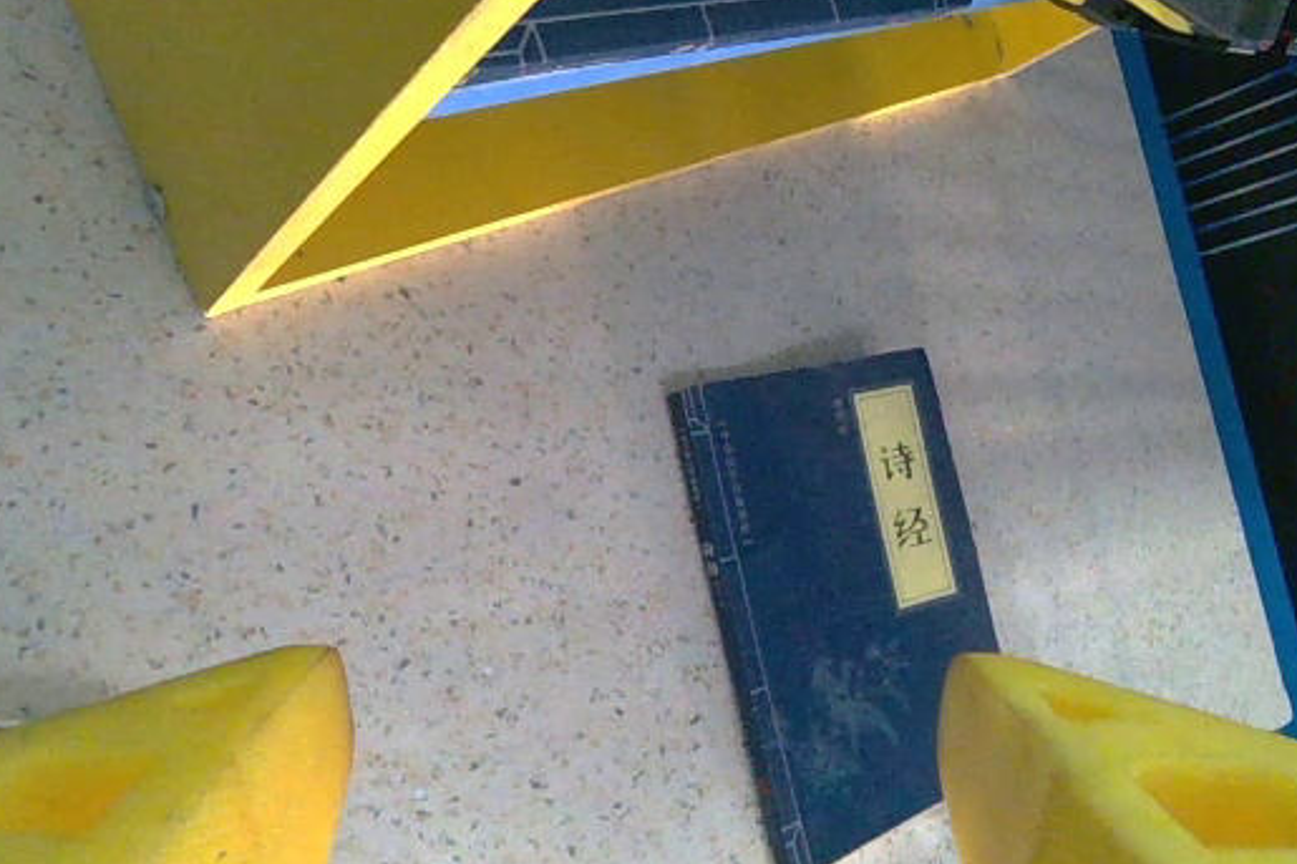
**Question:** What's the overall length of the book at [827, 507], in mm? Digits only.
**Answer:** 182

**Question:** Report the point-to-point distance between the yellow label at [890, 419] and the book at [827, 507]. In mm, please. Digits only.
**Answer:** 52

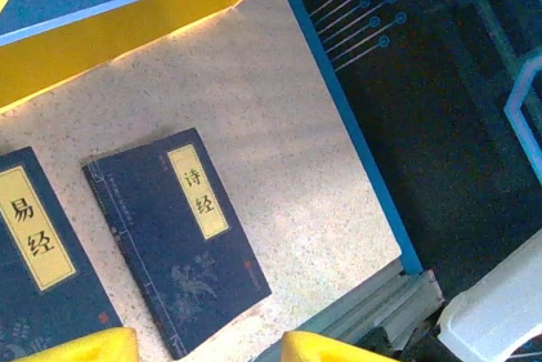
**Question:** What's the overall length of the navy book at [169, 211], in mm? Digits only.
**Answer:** 183

